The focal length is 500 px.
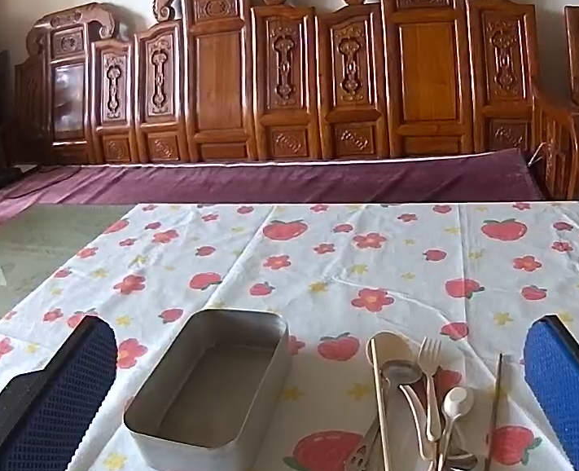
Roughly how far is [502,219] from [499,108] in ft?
2.383

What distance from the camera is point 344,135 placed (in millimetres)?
1575

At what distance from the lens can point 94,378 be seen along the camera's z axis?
104 millimetres

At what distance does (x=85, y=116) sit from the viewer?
1.888 m

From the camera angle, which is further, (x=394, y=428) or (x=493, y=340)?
(x=493, y=340)

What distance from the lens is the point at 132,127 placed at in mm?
1823

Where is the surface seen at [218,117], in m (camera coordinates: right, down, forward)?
(-0.249, -0.405, 1.701)

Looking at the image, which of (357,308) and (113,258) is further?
(113,258)

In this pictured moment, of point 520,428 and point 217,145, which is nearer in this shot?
point 520,428

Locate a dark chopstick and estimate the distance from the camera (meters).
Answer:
[491,436], 0.431 meters

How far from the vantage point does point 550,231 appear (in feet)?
2.495

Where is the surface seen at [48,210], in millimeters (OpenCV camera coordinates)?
(-604, -50, 1154)

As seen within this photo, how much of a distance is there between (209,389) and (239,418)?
61mm

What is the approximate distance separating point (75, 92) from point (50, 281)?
4.392ft

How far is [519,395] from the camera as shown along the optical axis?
47.0cm

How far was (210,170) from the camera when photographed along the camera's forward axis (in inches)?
64.37

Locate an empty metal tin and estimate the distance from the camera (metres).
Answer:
(212, 390), 0.550 metres

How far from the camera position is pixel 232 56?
163.5 centimetres

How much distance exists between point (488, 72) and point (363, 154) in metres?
0.475
